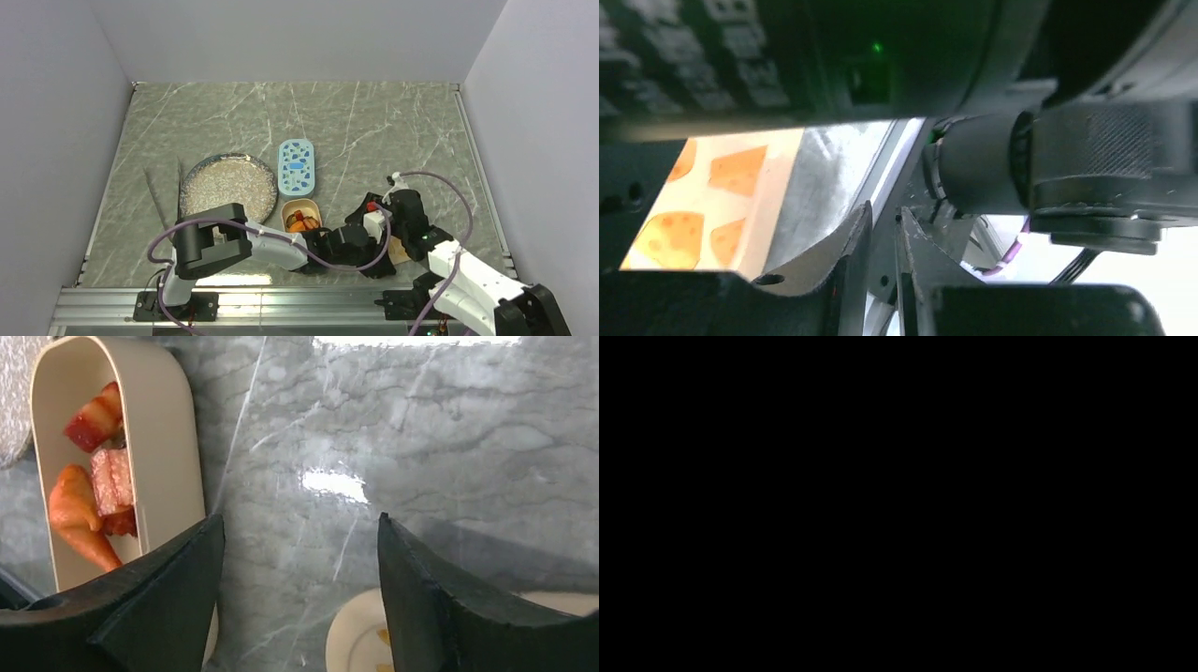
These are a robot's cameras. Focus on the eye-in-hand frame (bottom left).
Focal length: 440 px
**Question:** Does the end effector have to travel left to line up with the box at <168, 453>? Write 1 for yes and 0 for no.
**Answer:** 1

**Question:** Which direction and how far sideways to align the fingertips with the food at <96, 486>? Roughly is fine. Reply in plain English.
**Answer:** Best guess: 11 centimeters left.

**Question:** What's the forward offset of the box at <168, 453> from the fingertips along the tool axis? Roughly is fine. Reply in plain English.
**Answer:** Around 6 centimeters to go.

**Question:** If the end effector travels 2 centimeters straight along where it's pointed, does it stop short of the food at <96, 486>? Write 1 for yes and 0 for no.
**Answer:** 1

